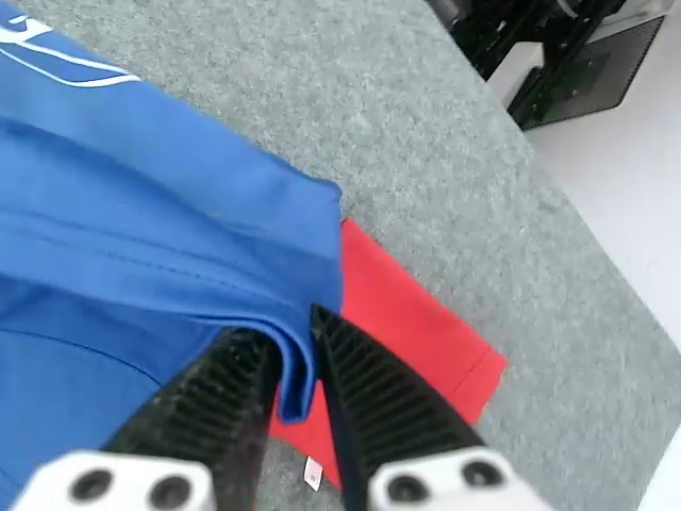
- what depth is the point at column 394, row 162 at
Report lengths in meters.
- approximately 0.354 meters
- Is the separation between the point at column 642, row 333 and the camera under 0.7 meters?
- yes
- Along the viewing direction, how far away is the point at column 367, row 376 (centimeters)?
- approximately 10.4 centimeters
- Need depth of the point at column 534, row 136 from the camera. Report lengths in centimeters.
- approximately 86.9 centimeters
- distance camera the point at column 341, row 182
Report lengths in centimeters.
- approximately 33.8 centimeters
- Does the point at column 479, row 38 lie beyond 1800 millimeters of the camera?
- no
